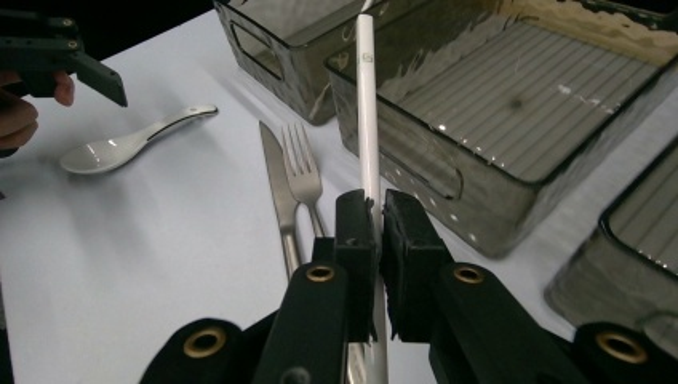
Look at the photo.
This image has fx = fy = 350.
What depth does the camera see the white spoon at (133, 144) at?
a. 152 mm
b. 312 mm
b

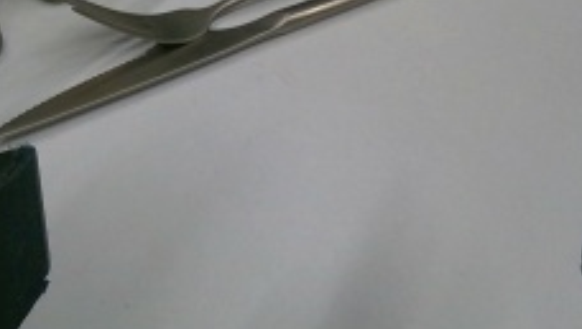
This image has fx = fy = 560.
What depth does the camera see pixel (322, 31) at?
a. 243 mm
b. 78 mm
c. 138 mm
a

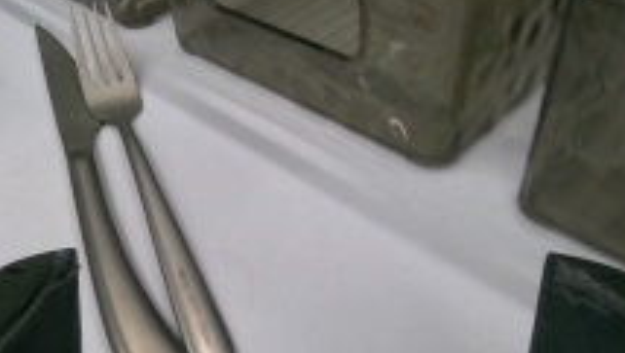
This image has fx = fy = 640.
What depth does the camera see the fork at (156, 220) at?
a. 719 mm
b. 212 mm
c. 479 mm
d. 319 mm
b

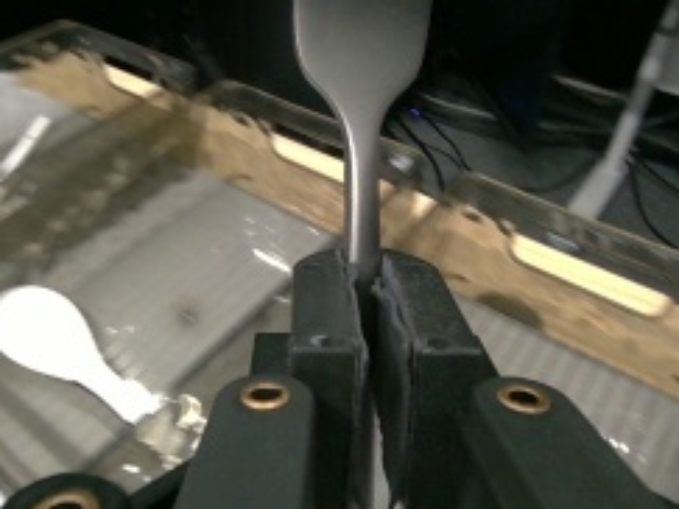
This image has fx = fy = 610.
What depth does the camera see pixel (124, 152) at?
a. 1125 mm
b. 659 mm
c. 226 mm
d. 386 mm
d

